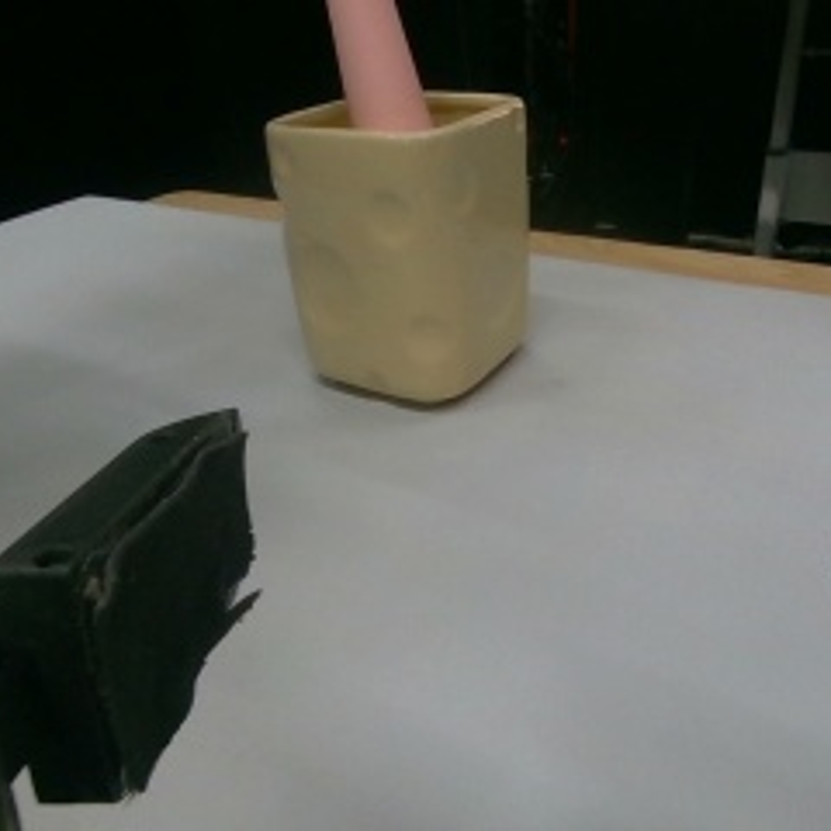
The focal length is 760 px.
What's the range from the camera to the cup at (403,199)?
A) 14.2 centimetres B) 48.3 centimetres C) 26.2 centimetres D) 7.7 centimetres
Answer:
C
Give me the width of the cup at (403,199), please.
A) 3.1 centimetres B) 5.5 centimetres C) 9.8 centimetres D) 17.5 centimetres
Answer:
C
